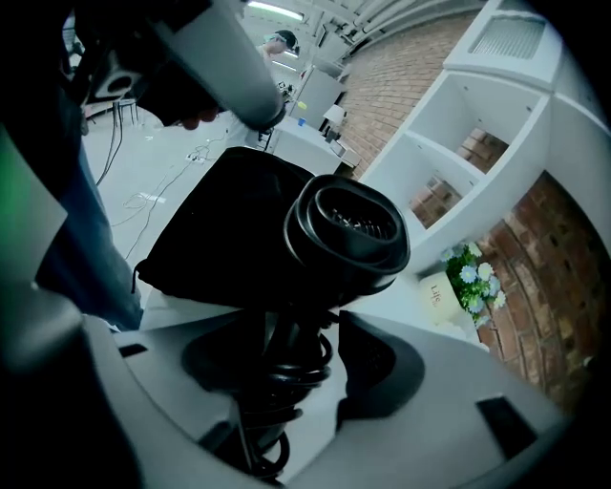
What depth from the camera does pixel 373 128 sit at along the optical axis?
871 mm

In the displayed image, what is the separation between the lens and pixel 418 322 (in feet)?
0.748

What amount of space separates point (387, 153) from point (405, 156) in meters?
0.065

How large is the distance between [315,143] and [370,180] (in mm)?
678

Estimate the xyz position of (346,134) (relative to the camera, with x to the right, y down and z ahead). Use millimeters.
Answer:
(430, -1102, 1252)

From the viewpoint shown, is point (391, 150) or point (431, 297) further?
point (391, 150)

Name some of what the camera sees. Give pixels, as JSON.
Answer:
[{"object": "black hair dryer", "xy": [346, 229]}]

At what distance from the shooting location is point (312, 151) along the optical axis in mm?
882

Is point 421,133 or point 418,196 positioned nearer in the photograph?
point 421,133

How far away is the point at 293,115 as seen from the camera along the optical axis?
67.66 inches

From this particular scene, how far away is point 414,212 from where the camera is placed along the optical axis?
0.526m

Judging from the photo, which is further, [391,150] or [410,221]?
[410,221]

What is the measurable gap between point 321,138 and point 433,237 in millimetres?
1337

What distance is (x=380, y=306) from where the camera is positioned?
8.47 inches

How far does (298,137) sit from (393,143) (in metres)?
0.694

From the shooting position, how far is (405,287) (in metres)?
0.274

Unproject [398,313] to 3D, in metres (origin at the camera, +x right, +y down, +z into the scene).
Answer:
(0.173, 0.133, 0.221)

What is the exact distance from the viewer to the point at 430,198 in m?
0.467
